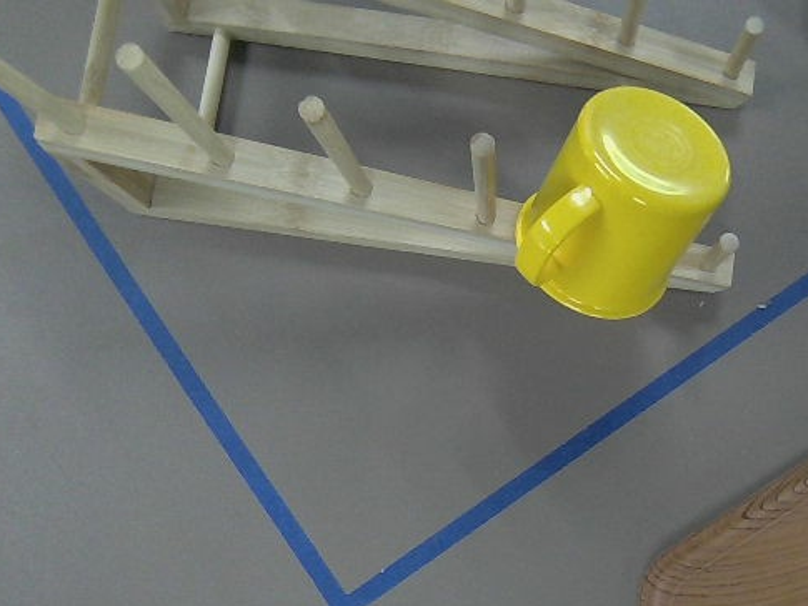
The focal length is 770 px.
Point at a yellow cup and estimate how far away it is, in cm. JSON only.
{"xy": [638, 175], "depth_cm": 29.1}
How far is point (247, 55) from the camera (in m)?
0.411
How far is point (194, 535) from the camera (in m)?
0.389
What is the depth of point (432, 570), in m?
0.390
